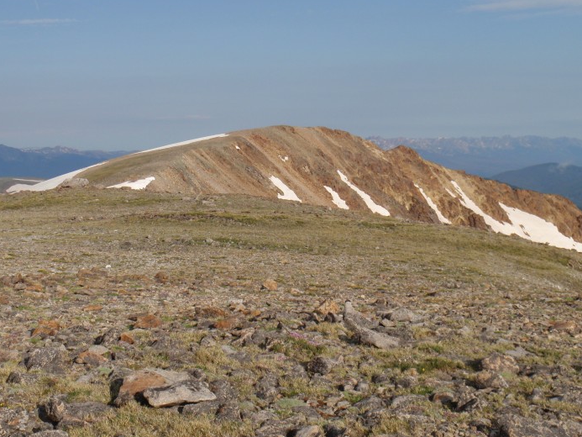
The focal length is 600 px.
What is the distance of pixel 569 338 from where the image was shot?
16.9 meters

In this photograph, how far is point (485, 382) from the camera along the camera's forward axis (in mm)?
12551

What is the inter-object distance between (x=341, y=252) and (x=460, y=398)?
23169 millimetres

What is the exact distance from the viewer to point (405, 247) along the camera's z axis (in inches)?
1503

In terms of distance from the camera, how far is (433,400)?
11678 millimetres

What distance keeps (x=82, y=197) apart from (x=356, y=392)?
52.2m

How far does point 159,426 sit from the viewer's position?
10.0m

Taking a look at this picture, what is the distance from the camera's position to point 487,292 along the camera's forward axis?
24620 millimetres

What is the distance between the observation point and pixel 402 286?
81.2 feet

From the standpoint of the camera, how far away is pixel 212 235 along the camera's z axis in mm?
37961

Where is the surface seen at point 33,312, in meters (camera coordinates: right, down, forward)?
(-7.42, 2.69, 17.18)

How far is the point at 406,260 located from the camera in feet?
107

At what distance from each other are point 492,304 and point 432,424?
40.0ft

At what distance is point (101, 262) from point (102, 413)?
17605 mm

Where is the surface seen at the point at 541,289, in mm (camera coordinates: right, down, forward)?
(11239, 3190, 27369)

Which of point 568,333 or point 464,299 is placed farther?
point 464,299

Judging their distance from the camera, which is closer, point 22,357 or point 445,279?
point 22,357

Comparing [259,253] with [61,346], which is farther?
[259,253]

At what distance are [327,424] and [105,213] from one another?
43.2 metres

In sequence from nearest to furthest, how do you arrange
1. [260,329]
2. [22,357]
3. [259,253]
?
[22,357] → [260,329] → [259,253]

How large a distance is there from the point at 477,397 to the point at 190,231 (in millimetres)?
30193

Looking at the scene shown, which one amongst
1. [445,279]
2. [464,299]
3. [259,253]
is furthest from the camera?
[259,253]

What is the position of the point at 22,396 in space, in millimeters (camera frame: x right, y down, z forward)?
(-4927, 3257, 10953)
